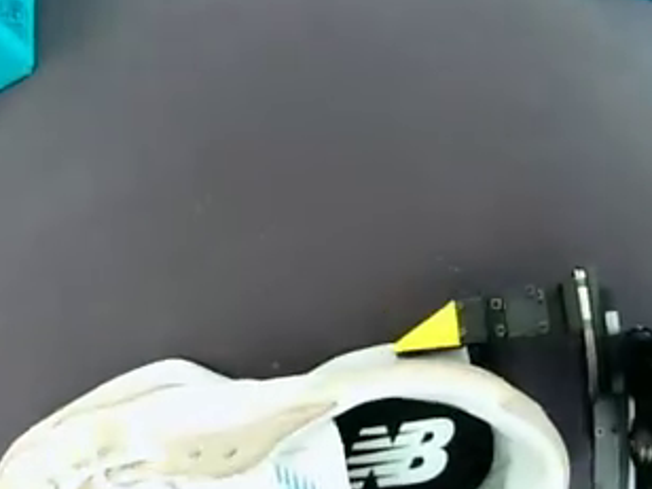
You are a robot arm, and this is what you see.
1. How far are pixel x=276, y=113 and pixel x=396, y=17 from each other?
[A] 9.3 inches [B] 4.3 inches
B
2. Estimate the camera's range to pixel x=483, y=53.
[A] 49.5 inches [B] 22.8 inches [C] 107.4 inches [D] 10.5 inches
D
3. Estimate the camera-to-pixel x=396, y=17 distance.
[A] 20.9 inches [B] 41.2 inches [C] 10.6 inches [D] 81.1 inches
C
